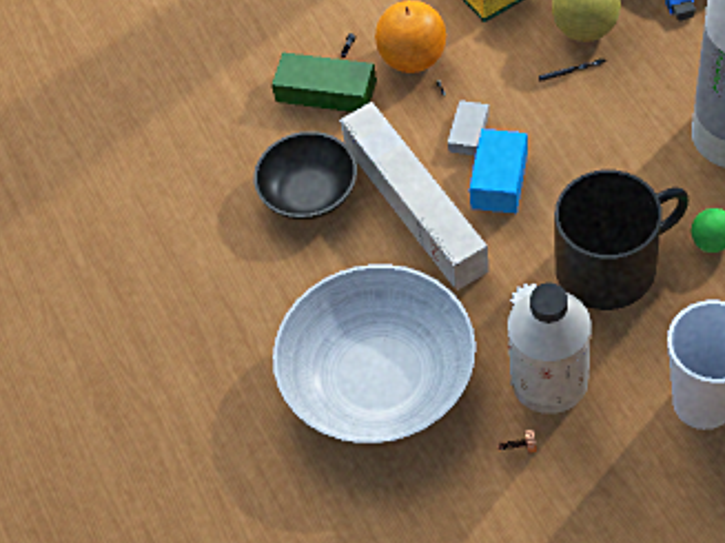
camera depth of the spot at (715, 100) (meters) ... 1.4
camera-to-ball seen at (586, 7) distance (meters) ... 1.5
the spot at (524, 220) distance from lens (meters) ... 1.4
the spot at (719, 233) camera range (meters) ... 1.3
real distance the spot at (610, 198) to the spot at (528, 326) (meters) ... 0.2
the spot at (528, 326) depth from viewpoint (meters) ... 1.2
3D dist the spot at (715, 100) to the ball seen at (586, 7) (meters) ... 0.2
